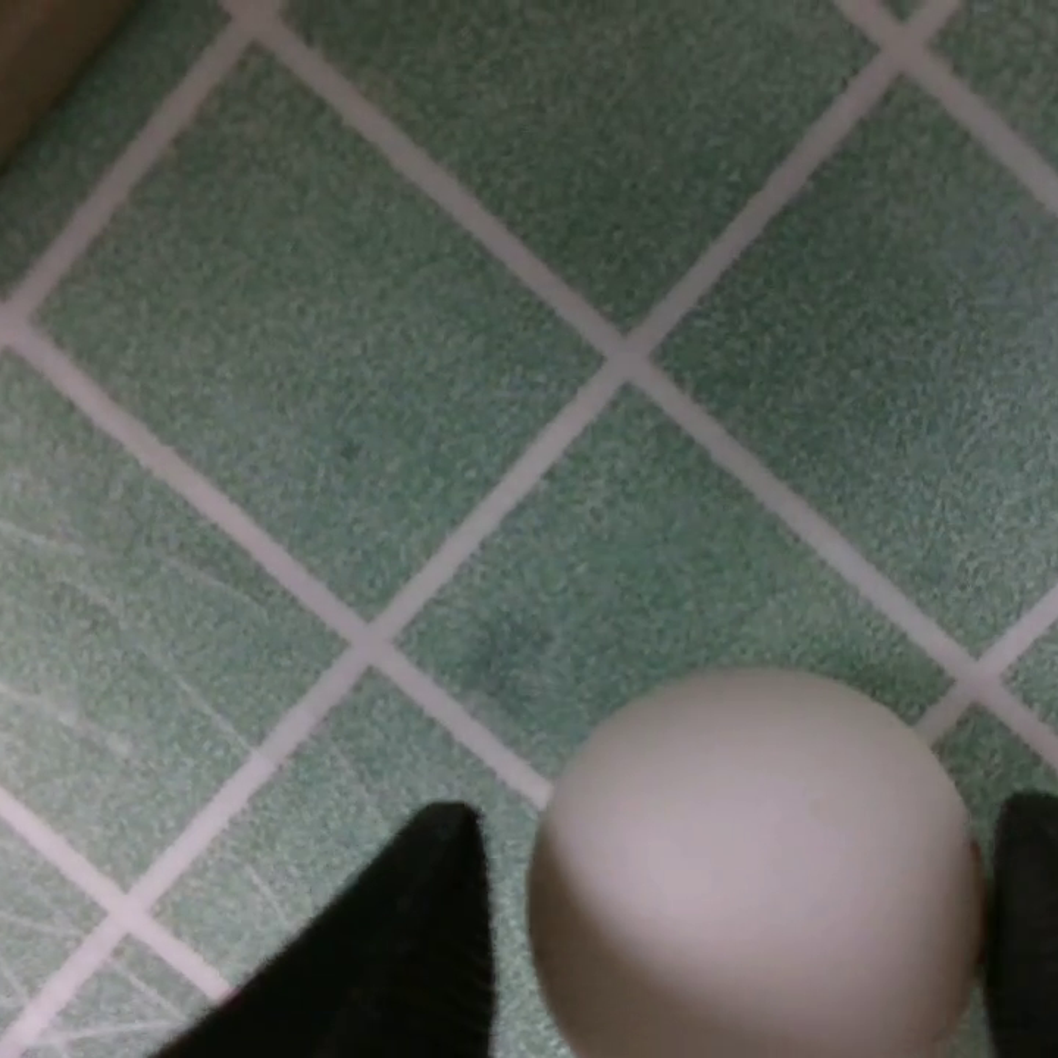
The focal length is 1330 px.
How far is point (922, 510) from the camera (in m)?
0.13
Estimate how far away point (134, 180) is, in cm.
13.1
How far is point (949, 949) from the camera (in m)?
0.11
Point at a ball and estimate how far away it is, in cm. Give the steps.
Position in the image: (758, 879)
Endpoints: (531, 864), (979, 864)
Size in pixels = 979 - 531 = 448 px
Actual size ≈ 3.8 cm
Depth = focal length × actual size / size in pixels = 1330 × 3.8 / 448 = 11.3 cm
